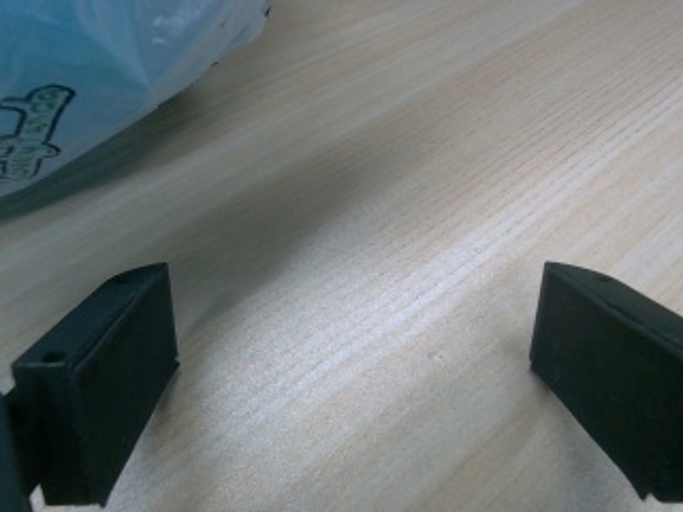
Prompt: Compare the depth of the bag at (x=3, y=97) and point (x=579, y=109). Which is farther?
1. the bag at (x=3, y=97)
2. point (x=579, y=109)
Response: 2

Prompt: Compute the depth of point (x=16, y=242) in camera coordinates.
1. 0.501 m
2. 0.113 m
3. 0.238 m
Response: 2

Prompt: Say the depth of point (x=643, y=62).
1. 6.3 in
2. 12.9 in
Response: 1

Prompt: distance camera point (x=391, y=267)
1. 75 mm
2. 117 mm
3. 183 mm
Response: 2

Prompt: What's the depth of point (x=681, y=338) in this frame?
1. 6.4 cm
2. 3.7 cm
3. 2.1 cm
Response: 1

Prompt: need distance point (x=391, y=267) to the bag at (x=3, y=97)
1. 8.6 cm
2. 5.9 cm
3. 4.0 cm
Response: 1

